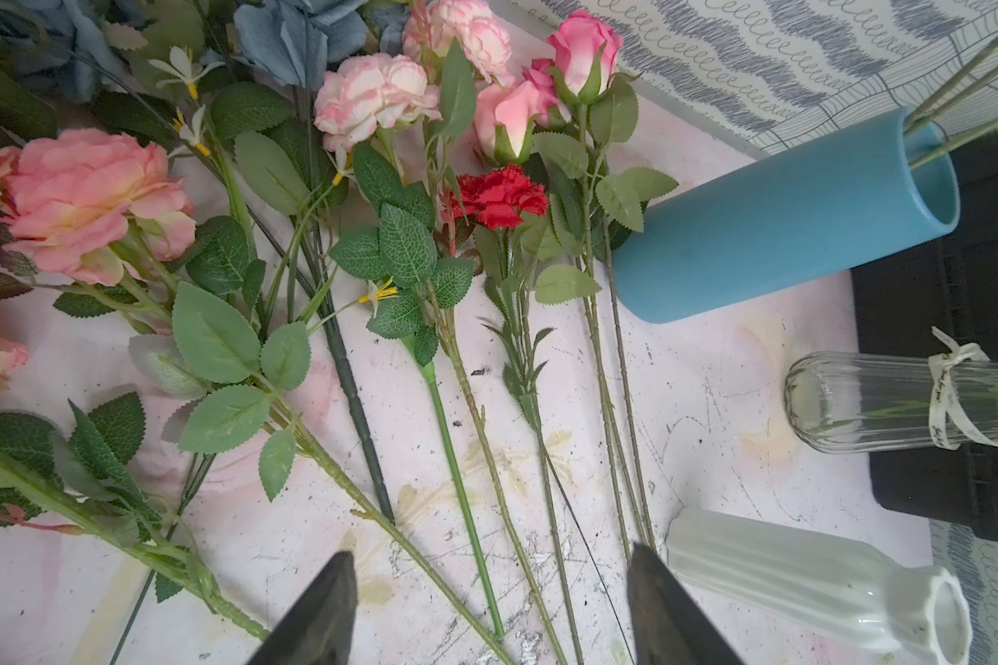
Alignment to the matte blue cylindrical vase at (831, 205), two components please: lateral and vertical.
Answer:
Right 19.6 cm; up 1.9 cm.
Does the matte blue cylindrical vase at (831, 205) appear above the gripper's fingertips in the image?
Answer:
Yes.
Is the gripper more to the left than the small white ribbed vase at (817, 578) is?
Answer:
Yes.
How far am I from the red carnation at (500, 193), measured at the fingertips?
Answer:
24.4 cm.
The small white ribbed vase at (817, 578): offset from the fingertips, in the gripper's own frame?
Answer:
Right 20.8 cm; down 18.8 cm; forward 13.0 cm.
